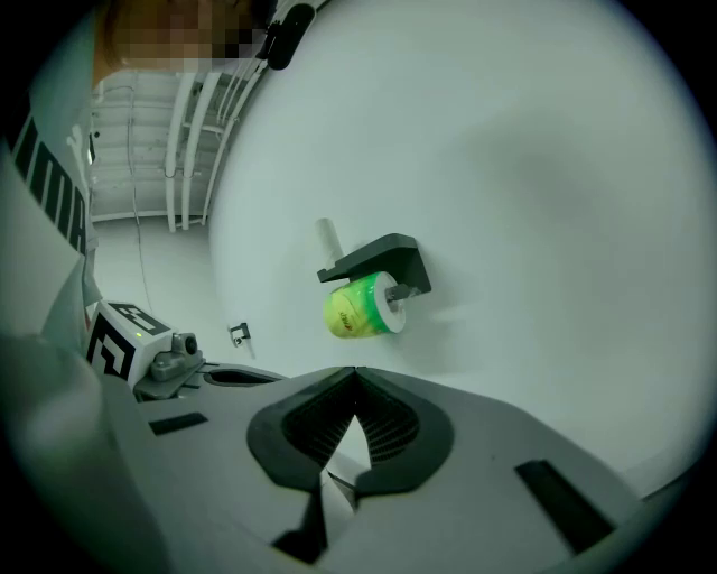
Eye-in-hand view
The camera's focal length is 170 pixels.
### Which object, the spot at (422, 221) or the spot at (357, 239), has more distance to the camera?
The spot at (357, 239)

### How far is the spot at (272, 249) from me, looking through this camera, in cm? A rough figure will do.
60 cm

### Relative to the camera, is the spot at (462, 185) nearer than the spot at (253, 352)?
Yes

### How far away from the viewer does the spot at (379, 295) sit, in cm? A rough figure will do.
23 cm

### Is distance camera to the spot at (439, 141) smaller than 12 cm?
No

